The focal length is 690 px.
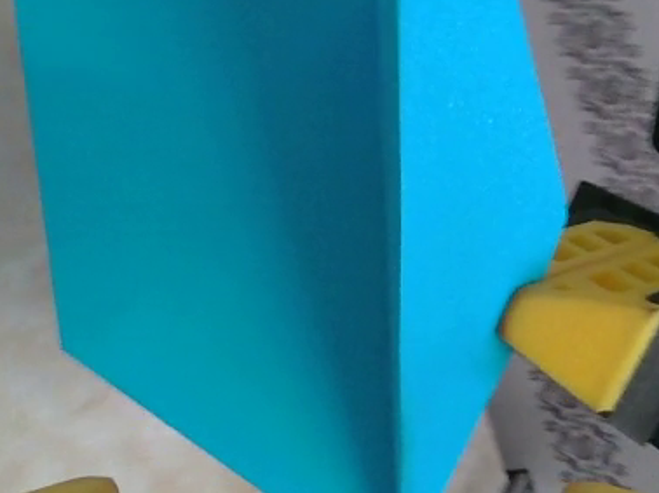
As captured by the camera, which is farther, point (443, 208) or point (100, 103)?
point (100, 103)

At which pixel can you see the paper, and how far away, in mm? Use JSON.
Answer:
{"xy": [260, 277], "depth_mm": 180}

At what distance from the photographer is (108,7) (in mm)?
178

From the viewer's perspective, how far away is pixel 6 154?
0.958 ft

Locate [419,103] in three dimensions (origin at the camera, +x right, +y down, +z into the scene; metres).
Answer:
(0.019, -0.029, 0.142)

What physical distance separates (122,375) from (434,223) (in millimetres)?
100

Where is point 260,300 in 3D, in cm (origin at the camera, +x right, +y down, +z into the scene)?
(-1.8, 1.4, 18.1)

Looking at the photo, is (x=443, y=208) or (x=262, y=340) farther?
(x=262, y=340)

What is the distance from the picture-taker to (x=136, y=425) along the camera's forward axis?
31.0 cm

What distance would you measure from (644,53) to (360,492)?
0.62m

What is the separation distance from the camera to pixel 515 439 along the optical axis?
0.76m

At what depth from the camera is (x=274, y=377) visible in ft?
0.61

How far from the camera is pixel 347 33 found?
0.538 feet

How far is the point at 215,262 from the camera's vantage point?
18.2 cm

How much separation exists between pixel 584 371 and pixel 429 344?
0.04m

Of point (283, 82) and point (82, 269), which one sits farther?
point (82, 269)

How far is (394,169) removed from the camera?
0.503ft
